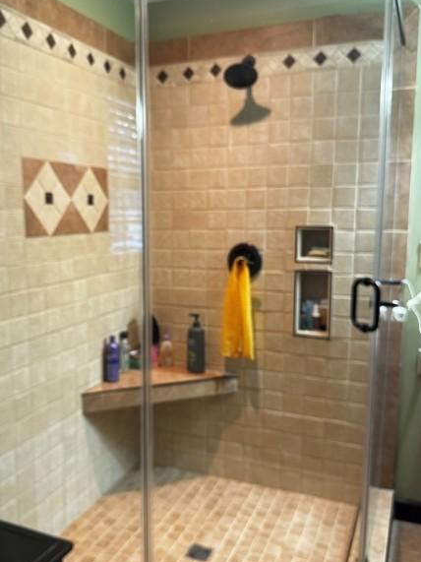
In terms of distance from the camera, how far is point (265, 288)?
2513 millimetres

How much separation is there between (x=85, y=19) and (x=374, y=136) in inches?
50.7

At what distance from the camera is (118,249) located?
2.47m

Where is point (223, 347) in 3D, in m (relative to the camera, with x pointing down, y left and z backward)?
(0.33, -0.06, -2.57)

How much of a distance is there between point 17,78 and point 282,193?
1.21m

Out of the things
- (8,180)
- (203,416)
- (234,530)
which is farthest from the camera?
(203,416)

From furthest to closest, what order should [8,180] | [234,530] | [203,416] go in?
[203,416]
[234,530]
[8,180]

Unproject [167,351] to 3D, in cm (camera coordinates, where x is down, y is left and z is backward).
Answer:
(35, 21, -260)

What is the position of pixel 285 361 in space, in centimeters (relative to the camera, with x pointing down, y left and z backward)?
(39, -36, -252)

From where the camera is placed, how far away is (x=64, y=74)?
211 centimetres

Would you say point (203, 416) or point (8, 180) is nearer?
point (8, 180)

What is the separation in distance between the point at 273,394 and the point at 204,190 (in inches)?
41.0

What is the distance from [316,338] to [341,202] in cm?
62

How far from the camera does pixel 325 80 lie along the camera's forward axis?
7.62 feet

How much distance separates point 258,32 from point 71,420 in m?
1.90

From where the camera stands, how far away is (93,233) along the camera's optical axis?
2.33m

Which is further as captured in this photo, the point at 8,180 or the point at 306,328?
the point at 306,328

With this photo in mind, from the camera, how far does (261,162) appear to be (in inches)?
96.4

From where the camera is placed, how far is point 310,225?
2.41m

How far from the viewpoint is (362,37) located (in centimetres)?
222

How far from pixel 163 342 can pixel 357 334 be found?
0.92 meters

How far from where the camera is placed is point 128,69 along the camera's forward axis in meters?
2.38
